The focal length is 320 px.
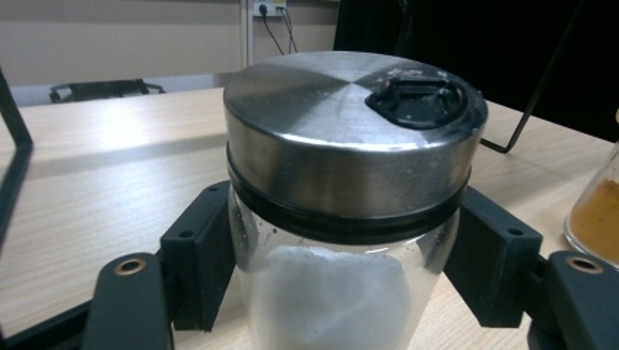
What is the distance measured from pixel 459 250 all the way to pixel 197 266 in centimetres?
6.7

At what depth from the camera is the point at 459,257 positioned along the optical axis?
0.086 metres

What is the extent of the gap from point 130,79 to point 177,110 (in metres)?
1.103

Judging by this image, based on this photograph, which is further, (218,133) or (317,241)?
(218,133)

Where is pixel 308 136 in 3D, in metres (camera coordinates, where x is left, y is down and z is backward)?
(0.000, -0.007, -0.054)

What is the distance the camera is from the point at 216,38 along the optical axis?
142.0 cm

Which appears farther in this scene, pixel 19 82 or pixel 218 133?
pixel 19 82

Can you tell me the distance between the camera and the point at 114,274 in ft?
0.200

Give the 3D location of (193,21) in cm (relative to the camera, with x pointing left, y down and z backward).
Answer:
(49.3, -65.8, -133.9)

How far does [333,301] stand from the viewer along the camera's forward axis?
7.0cm

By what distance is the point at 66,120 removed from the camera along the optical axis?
1.309ft

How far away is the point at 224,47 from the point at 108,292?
1.567 meters

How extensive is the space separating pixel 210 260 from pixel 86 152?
13.45 inches

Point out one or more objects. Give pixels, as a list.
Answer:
- glass jar [351, 137]

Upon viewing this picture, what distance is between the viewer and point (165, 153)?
346 millimetres

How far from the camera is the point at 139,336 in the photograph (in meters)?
0.048

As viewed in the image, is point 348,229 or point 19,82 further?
point 19,82

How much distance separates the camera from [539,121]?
1.896 ft
